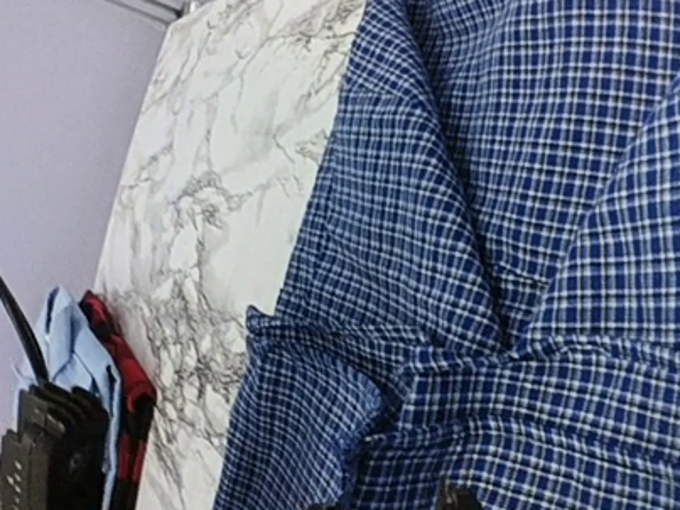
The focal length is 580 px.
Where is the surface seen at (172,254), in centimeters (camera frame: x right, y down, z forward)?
(-13.9, 0.0, 47.0)

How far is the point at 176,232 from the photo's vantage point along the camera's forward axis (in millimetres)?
472

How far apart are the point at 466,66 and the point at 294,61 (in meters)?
0.17

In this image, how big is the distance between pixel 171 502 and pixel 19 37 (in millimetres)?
570

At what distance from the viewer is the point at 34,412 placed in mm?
158

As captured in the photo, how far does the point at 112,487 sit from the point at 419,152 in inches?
15.10

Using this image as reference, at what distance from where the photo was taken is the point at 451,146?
0.23m

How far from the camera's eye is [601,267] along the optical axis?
0.514 ft

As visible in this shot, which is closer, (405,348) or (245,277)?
(405,348)

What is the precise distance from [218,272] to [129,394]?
13.5cm

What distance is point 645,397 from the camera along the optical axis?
139 mm

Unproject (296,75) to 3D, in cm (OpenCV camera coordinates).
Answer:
(-2.9, -11.7, 36.9)

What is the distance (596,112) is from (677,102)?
0.03m

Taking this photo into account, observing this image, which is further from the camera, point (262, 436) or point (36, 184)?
point (36, 184)

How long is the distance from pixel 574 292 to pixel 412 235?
73 mm

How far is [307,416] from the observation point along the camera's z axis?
0.24m

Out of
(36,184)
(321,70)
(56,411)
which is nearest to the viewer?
(56,411)

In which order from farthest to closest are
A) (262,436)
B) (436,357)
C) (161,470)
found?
(161,470) → (262,436) → (436,357)

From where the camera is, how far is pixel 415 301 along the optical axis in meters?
0.21

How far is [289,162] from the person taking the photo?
349 mm

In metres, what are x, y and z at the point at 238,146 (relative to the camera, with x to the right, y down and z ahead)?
(-0.073, -0.078, 0.410)

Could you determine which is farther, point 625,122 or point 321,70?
point 321,70

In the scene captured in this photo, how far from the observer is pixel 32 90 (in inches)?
24.91
